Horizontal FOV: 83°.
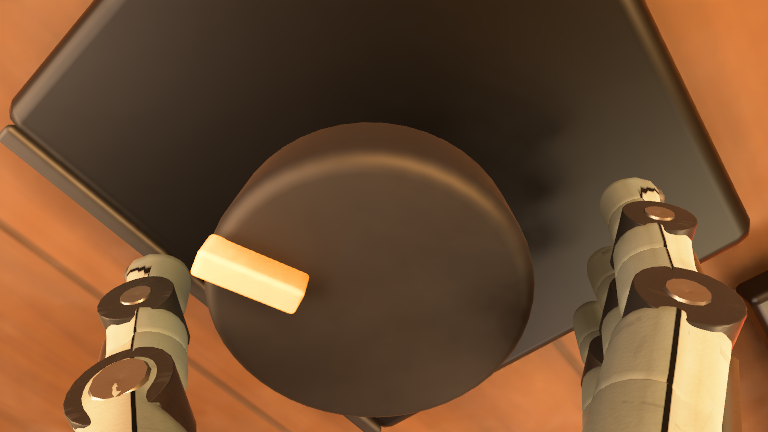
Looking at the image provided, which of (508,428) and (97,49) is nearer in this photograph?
(97,49)

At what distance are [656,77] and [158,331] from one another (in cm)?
13.8

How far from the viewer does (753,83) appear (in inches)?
5.62

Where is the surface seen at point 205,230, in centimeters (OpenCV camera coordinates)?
(-5.7, 0.5, 13.9)

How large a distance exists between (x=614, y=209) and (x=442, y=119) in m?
0.050

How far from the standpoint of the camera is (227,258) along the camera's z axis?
2.98 inches

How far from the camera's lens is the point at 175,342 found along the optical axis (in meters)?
0.093

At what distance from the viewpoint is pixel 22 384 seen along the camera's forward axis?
0.211 meters

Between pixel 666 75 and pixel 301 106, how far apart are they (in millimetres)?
99

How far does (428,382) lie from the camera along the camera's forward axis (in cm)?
9.6

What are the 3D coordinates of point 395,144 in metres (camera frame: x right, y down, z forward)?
(0.002, -0.013, 0.077)

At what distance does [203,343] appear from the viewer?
0.198 metres

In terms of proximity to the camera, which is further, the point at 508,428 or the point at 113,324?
the point at 508,428

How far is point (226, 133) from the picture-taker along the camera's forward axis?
12.4 cm

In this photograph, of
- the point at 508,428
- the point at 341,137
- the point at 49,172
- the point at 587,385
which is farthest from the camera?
the point at 508,428

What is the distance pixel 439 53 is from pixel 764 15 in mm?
107

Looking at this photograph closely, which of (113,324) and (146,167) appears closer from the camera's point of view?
(113,324)

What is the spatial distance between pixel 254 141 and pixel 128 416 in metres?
0.077

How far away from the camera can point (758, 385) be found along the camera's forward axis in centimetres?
20.7

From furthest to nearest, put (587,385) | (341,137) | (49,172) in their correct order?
(49,172), (587,385), (341,137)

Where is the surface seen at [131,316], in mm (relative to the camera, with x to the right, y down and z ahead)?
(-56, 22, 95)

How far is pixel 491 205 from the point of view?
0.077m

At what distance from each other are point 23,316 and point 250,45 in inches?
6.78
